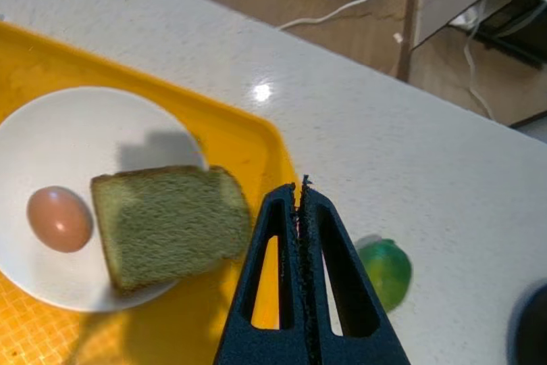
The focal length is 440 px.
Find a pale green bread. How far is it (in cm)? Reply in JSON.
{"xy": [172, 210], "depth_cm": 38.8}
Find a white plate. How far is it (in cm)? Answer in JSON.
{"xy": [91, 131], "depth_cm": 39.5}
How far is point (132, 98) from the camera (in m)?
0.41
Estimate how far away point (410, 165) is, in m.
0.54
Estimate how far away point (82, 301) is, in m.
0.37
